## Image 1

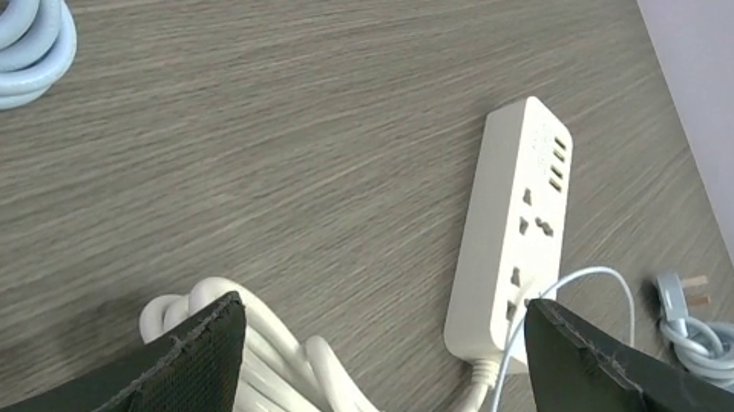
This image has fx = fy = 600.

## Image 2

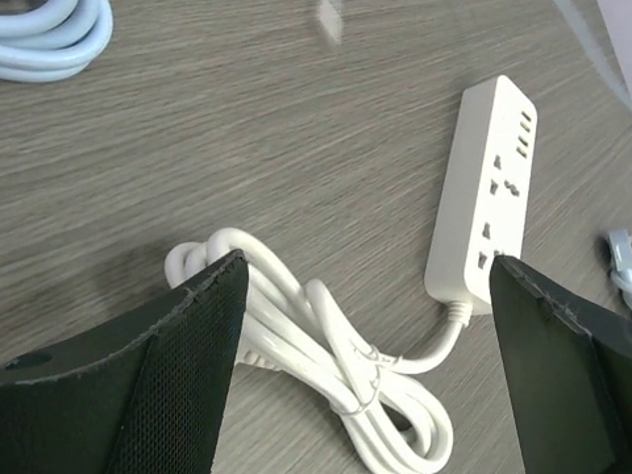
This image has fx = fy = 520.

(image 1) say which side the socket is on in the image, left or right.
right
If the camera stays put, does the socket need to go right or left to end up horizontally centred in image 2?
left
